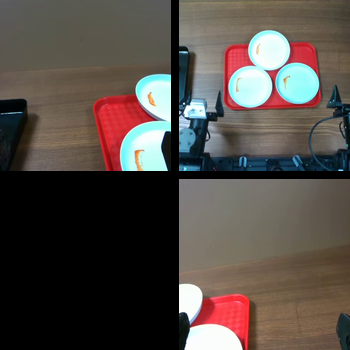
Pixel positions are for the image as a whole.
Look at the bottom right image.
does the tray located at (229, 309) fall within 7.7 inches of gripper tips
No.
